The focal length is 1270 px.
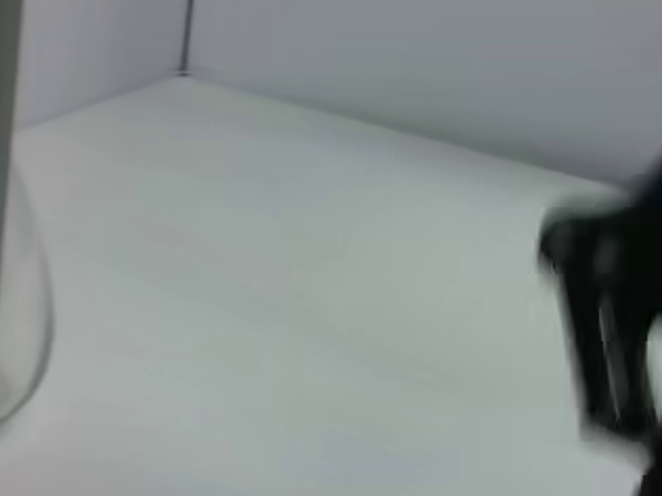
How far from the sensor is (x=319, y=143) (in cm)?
77.8

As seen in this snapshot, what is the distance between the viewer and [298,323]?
528 mm

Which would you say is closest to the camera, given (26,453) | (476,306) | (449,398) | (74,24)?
(26,453)

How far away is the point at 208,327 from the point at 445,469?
125 millimetres

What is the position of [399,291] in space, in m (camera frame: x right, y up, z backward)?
(0.031, -0.020, -0.577)

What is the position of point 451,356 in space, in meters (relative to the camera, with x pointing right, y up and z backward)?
(0.049, -0.045, -0.520)

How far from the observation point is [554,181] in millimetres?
782

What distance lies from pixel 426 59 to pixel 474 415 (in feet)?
1.315

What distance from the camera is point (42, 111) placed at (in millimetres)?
731

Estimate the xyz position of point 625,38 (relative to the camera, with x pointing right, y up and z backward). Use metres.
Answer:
(0.178, 0.127, -0.788)

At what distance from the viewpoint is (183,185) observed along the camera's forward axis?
67.0cm

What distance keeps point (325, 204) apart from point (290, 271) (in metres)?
0.102

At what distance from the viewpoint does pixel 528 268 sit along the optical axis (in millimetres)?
628

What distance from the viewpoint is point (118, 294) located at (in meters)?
0.528

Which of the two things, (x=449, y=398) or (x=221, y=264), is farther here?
(x=221, y=264)

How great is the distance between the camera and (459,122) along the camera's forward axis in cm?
83.4

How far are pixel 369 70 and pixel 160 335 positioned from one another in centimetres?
39.0

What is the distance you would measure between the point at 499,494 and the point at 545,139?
43.2 cm

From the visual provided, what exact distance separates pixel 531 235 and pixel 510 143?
163mm

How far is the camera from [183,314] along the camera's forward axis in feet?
1.698

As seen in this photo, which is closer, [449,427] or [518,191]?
[449,427]

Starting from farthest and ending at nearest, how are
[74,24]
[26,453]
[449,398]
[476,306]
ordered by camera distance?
[74,24], [476,306], [449,398], [26,453]

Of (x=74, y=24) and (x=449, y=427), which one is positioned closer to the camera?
(x=449, y=427)
